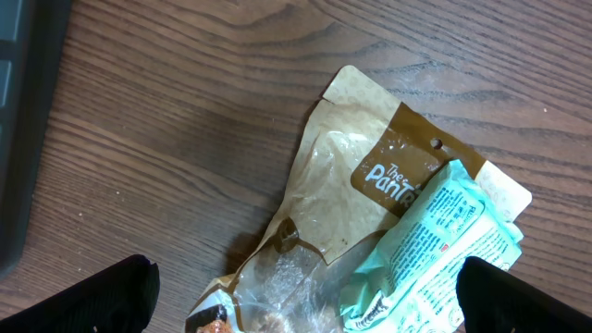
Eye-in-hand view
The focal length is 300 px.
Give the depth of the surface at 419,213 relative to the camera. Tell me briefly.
0.181 metres.
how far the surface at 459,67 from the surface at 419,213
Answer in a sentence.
My estimate is 0.095 metres.
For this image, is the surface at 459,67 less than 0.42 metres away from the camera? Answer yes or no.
yes
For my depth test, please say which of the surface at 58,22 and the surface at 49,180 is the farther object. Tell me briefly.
The surface at 49,180.
